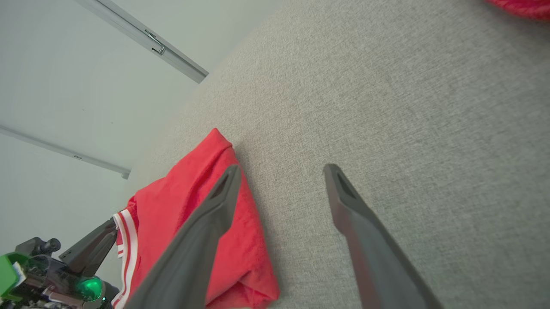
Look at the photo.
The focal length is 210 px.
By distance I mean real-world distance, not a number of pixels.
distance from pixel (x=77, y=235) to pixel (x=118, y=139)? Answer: Straight line: 52.5 centimetres.
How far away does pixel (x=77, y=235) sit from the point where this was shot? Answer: Pixel (x=77, y=235) sits about 103.0 centimetres away.
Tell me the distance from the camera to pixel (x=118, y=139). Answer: I'd estimate 106.9 centimetres.
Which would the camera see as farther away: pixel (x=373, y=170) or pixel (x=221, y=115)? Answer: The more distant is pixel (x=221, y=115).
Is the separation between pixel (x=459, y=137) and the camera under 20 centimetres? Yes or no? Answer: Yes
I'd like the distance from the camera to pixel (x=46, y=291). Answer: The camera is 18.9 centimetres from pixel (x=46, y=291).
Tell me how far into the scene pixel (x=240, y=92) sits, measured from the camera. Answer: 26.5 centimetres.
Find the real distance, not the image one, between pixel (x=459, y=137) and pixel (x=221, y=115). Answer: It's about 23.9 centimetres.
